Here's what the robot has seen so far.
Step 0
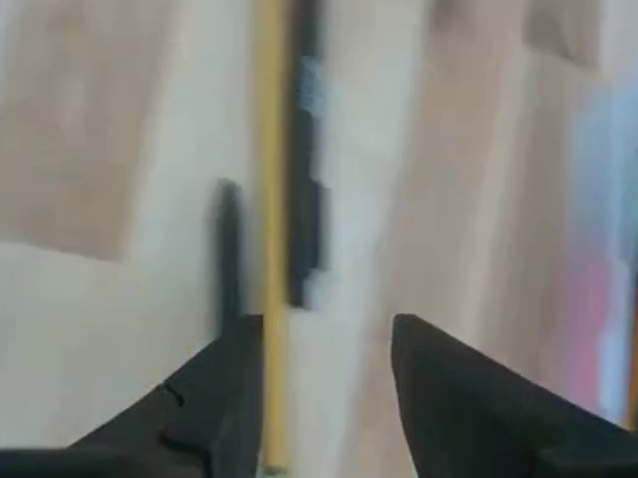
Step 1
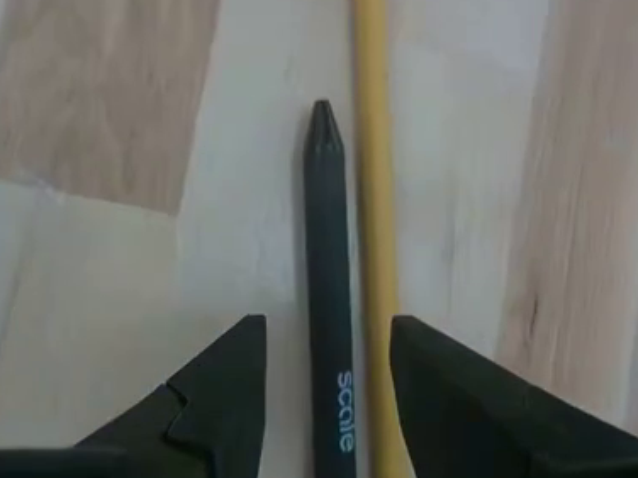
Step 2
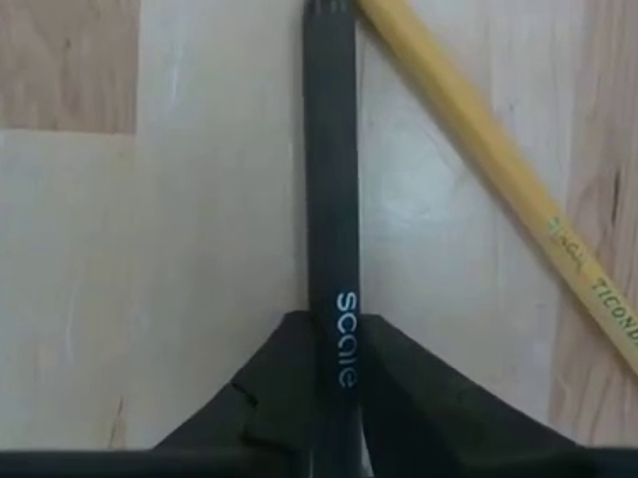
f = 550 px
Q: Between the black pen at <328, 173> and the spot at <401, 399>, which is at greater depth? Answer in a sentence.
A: The black pen at <328, 173> lies farther out.
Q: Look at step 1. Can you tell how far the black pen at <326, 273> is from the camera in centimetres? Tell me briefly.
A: 12.4 cm, roughly.
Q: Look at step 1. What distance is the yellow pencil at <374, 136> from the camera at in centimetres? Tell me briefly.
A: Somewhere near 13.3 cm.
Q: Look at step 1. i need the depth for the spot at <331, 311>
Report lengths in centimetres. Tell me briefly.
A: 12.4 cm.
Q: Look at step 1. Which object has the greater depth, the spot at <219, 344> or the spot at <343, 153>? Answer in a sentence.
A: It's the spot at <343, 153>.
